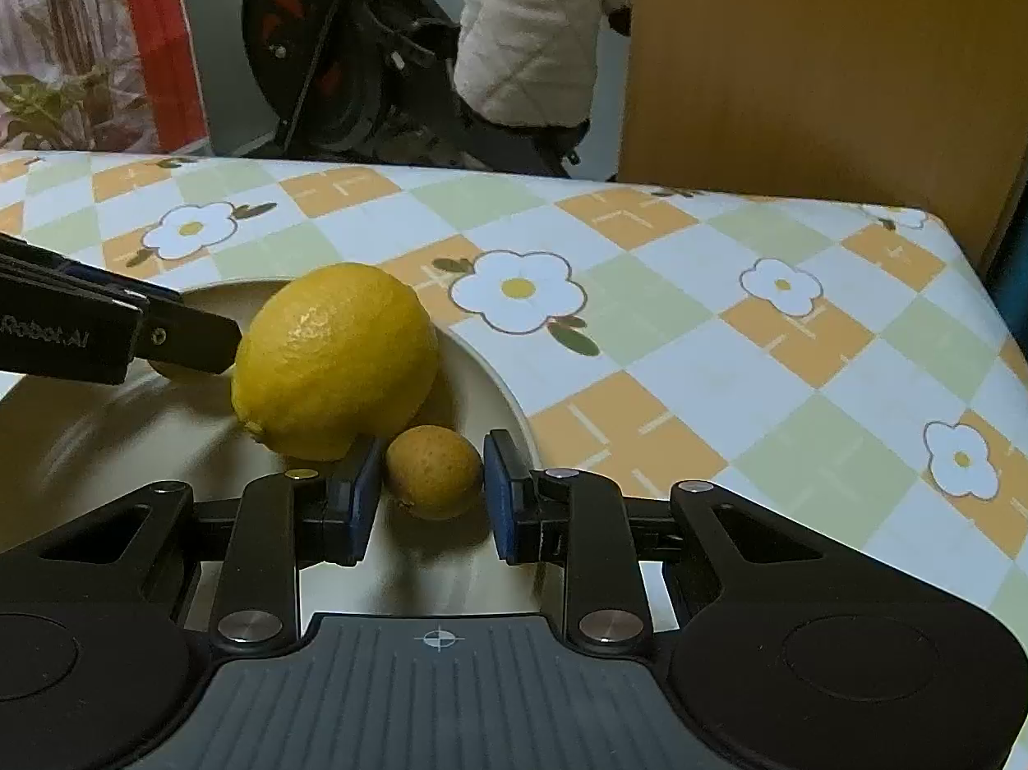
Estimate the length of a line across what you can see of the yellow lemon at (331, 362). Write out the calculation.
True size ≈ 6.2 cm
Opposite edges: (233, 403), (431, 321)
Size in pixels = sqrt((431 - 233)^2 + (403 - 321)^2) = 214 px
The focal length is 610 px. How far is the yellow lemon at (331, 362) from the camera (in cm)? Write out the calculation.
Depth = focal length * true size / size in pixels = 610 * 6.2 / 214 = 17.7 cm
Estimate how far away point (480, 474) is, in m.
0.14
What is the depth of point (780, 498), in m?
0.17
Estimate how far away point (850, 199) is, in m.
0.35
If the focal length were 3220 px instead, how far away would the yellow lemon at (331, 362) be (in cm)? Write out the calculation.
Depth = focal length * true size / size in pixels = 3220 * 6.2 / 214 = 93.3 cm
